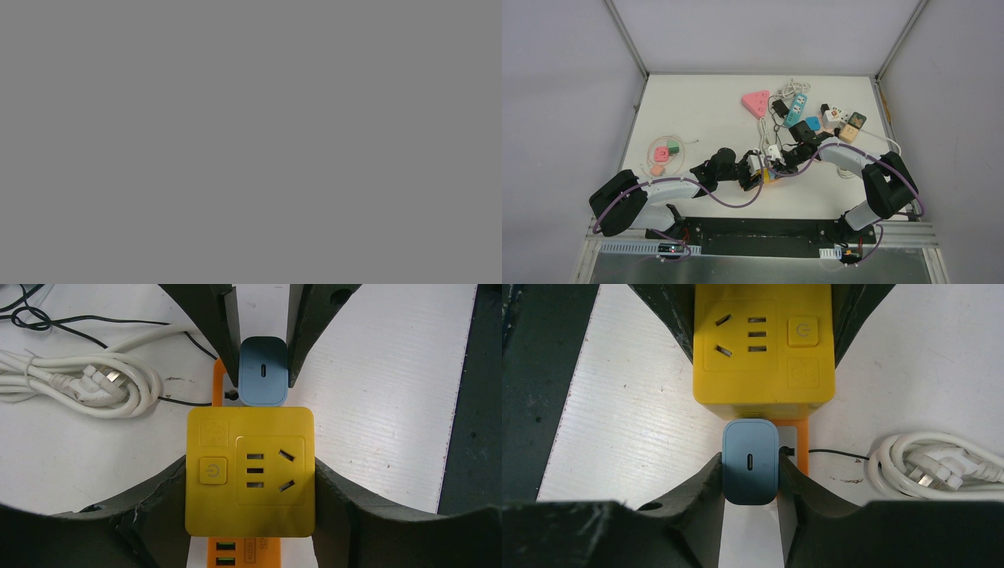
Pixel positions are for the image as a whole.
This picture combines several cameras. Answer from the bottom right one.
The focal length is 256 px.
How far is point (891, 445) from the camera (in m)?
0.184
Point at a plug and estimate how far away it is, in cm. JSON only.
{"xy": [751, 461], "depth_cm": 13.1}
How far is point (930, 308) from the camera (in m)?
0.201
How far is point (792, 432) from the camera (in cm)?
16.9
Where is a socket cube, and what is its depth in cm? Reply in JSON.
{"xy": [762, 343], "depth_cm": 10.5}
